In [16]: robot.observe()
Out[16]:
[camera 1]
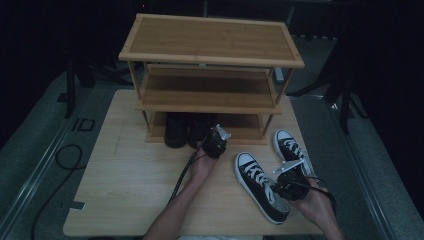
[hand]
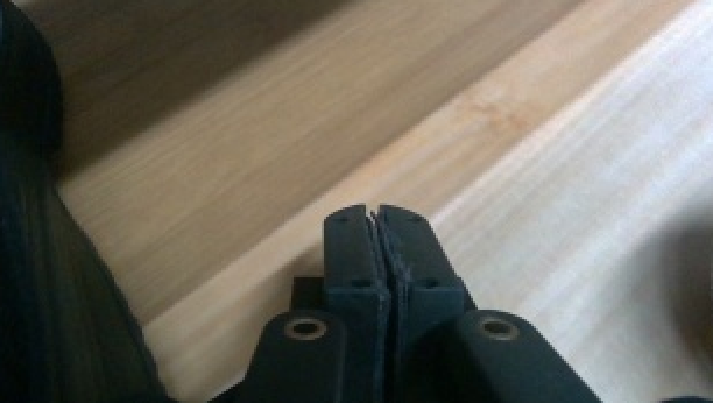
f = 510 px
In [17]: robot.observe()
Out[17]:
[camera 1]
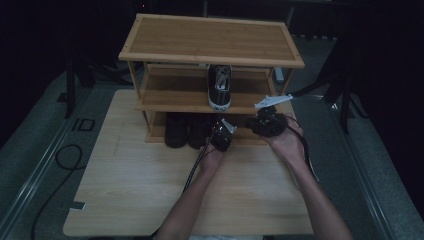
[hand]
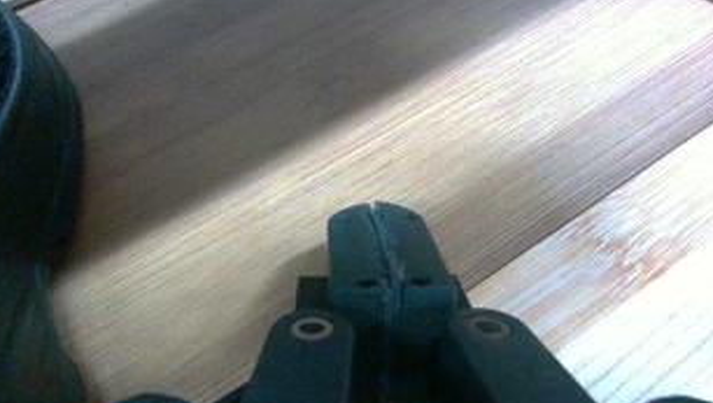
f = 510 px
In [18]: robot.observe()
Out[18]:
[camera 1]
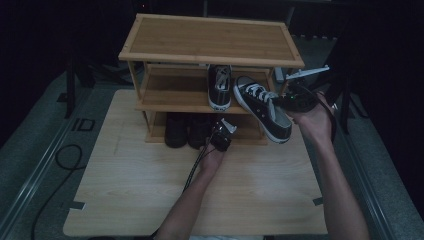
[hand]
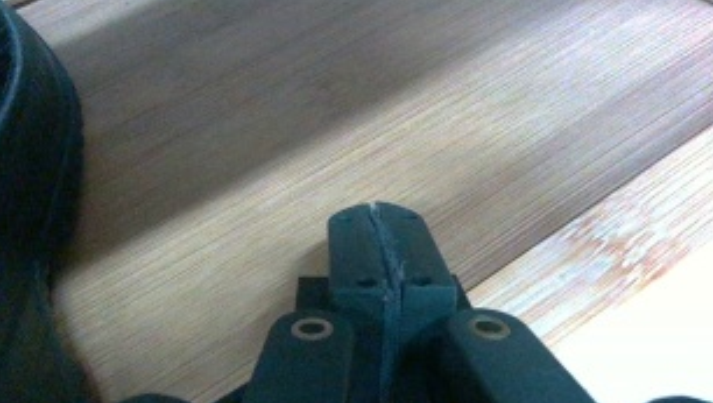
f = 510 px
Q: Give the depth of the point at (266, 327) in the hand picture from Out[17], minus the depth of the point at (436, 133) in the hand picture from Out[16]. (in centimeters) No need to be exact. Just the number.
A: -3
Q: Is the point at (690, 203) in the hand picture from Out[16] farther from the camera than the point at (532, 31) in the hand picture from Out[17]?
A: no
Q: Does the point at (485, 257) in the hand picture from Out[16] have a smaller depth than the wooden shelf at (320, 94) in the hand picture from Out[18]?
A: yes
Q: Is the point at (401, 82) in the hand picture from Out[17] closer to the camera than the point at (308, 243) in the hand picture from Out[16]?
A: no
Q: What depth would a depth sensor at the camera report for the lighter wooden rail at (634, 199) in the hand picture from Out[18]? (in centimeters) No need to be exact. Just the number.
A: 12
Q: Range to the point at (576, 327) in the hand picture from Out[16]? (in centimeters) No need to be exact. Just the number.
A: 12
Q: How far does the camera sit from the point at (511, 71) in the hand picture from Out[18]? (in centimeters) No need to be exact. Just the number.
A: 15
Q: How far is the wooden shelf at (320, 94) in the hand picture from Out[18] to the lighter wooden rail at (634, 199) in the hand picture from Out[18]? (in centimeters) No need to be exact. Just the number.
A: 9
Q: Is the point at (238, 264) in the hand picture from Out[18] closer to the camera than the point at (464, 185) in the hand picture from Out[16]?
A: yes
